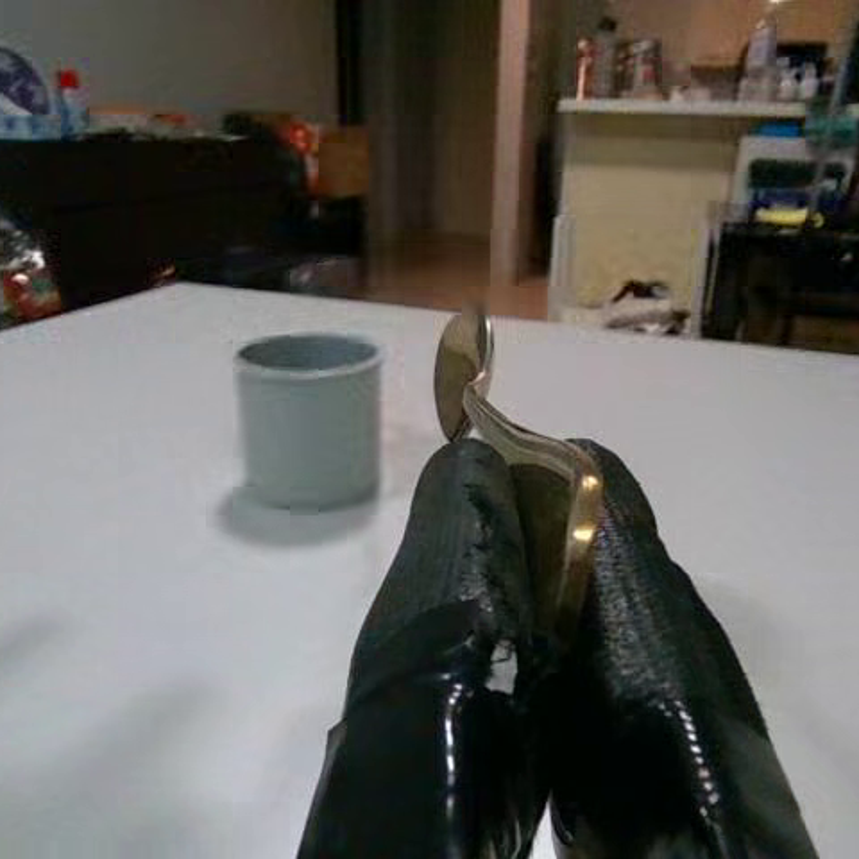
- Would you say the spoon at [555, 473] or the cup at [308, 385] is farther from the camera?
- The cup
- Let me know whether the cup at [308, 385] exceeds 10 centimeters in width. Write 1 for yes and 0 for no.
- 0
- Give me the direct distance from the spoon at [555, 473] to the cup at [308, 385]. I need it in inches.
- About 11.4 inches
